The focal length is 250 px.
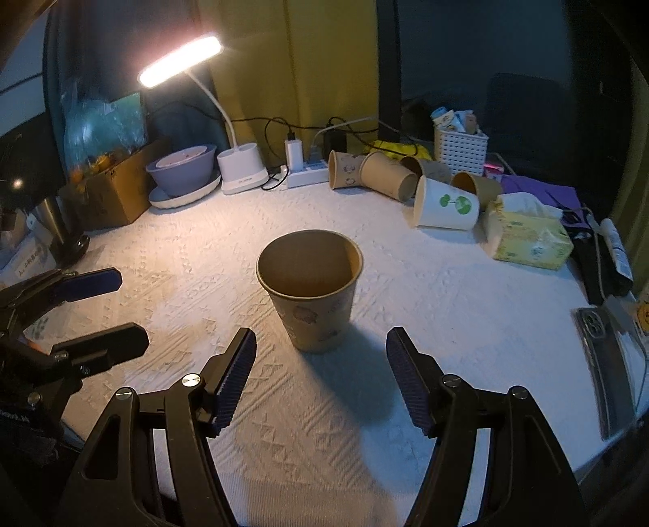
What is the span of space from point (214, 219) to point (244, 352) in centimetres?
34.7

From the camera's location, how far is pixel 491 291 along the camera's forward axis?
0.751 ft

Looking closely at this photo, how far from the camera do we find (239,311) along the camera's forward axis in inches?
9.55

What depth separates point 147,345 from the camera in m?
0.10

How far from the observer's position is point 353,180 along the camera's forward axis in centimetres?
41.8

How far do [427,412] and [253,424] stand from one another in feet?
0.47

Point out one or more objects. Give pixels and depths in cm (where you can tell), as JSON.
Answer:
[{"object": "phone", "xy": [609, 357]}, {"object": "desk lamp", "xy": [239, 170], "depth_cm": 48.5}, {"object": "white cup", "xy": [444, 205], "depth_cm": 28.4}, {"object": "tissue pack", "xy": [529, 239], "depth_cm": 22.5}, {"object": "brown paper cup", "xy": [310, 290]}]

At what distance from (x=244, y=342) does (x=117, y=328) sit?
0.06 metres

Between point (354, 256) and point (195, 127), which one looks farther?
point (195, 127)

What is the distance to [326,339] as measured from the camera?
18.5 centimetres

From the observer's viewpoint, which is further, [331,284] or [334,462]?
[331,284]

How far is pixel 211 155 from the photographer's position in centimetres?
44.8

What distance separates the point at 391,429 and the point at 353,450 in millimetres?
32

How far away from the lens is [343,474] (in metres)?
0.12

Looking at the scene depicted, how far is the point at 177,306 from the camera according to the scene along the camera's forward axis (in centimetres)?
25.0

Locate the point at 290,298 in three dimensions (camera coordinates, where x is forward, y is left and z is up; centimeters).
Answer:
(14.3, 1.8, -1.9)

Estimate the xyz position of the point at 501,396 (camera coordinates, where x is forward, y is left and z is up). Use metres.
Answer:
(0.064, -0.066, -0.048)

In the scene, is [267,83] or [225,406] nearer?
[225,406]
